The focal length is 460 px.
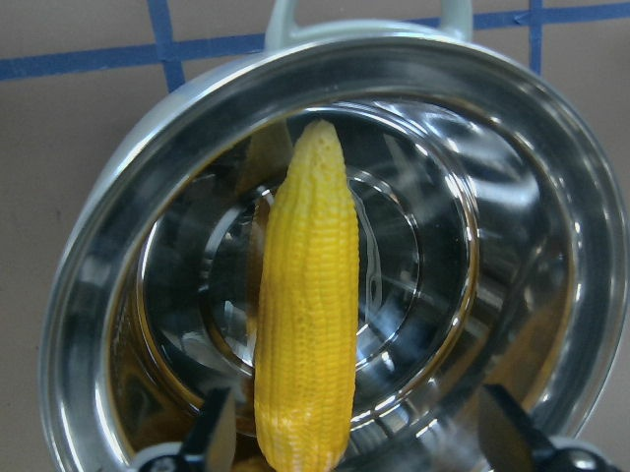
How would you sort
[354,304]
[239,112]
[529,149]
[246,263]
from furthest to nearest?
[246,263] > [354,304] > [529,149] > [239,112]

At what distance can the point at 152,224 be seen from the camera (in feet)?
0.464

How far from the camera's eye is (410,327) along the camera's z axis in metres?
0.290

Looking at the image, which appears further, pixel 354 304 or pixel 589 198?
pixel 354 304

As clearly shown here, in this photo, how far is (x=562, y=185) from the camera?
19.0 centimetres

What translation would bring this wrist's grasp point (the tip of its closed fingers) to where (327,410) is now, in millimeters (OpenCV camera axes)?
(-8, 30, 70)

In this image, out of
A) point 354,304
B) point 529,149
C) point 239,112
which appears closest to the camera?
point 239,112

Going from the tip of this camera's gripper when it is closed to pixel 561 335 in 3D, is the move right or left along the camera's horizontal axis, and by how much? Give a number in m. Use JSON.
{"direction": "right", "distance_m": 0.106}

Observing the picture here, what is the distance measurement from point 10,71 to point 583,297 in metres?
0.297

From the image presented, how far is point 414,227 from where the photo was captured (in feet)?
0.900

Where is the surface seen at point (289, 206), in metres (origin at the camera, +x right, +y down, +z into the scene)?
(-0.014, -0.013, 0.209)

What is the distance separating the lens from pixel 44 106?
0.232 meters

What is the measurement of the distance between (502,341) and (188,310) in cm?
17.4

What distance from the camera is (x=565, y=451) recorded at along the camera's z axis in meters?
0.107

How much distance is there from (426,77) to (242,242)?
0.455 ft

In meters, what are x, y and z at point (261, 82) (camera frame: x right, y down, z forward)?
(-0.017, -0.045, 0.132)

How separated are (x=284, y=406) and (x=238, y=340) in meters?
0.054

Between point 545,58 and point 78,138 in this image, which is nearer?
point 78,138

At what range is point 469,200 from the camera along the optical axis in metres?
0.242

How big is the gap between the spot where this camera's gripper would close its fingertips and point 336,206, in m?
0.086

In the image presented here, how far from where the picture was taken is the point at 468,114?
17.1 centimetres

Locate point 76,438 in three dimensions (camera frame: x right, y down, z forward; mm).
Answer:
(-79, 66, 147)

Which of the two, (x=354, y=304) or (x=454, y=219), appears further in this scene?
(x=454, y=219)

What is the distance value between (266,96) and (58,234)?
17.5 cm

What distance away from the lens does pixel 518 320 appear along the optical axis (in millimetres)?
244

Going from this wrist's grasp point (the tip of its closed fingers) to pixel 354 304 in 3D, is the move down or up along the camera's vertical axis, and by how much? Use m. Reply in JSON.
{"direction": "up", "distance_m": 0.024}

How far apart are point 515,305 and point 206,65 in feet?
0.697
